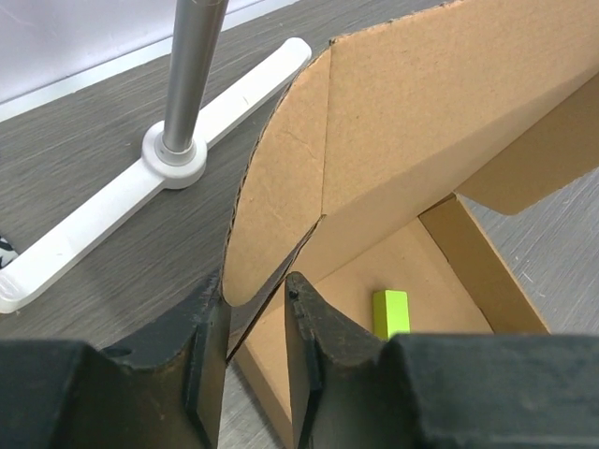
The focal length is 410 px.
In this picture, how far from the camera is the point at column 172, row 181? About 13.8 inches
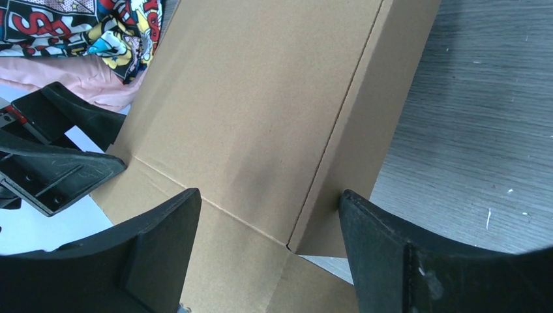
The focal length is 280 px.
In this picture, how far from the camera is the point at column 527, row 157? About 7.1 inches
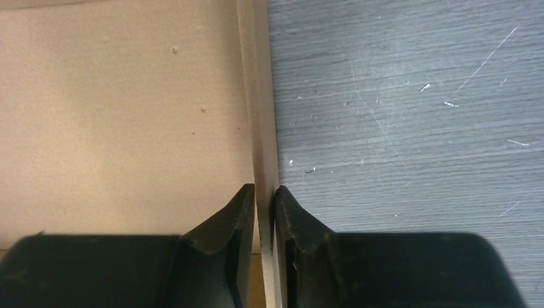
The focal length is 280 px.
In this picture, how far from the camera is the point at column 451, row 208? About 7.1 inches
